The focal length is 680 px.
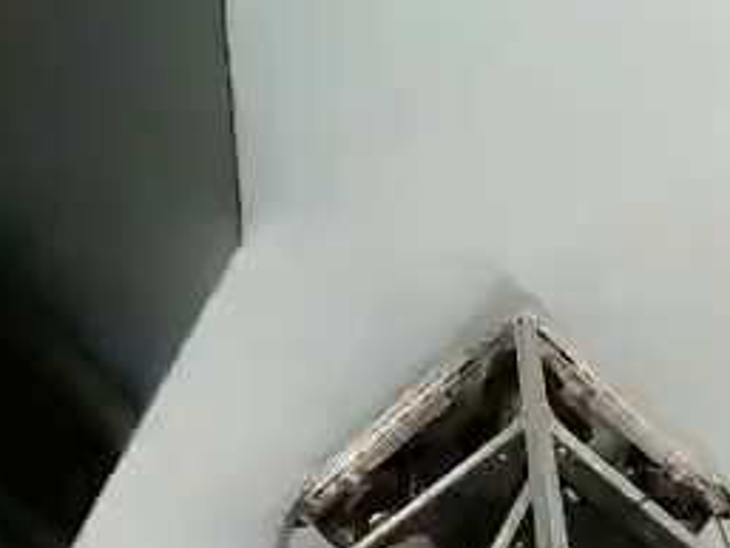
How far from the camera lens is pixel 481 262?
0.942 meters

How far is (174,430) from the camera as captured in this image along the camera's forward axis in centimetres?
111.5

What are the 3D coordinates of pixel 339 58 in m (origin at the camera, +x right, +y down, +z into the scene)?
(-0.019, -0.227, 0.859)

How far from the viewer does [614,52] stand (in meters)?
0.807

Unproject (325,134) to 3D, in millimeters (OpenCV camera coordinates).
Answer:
(-38, -154, 899)

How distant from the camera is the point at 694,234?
879 millimetres

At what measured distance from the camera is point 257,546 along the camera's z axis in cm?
123.0

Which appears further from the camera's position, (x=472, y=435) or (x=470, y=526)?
(x=472, y=435)

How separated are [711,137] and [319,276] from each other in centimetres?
53.1

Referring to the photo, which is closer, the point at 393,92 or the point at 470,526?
the point at 470,526

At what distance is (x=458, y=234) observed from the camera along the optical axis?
36.60 inches

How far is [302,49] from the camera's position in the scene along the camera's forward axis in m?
0.861

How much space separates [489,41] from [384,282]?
324 mm

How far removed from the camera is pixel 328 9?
84.0 cm

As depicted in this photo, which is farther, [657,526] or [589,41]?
[589,41]

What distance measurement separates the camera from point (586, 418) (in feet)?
3.017

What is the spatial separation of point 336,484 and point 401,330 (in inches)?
10.45

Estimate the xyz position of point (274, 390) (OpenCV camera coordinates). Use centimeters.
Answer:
(-13.6, 18.0, 107.8)

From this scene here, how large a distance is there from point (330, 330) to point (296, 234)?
149 mm

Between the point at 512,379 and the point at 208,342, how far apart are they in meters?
0.440

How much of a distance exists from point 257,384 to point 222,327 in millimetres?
107
